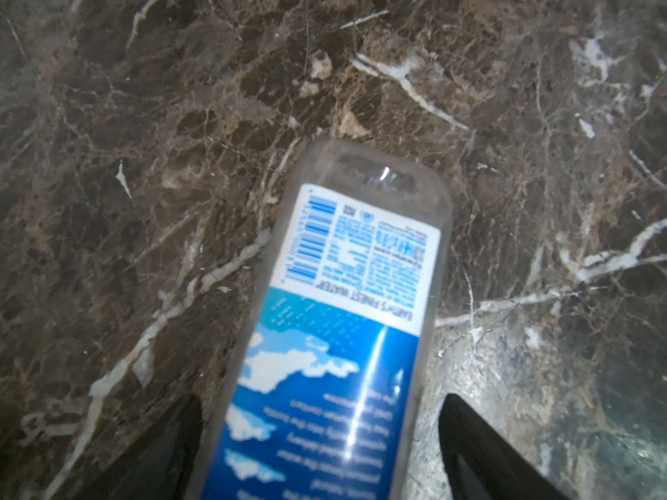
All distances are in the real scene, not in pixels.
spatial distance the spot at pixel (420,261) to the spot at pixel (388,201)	2 centimetres
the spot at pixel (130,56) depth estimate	14 centimetres
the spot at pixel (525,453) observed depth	12 centimetres
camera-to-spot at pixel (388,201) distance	8 centimetres
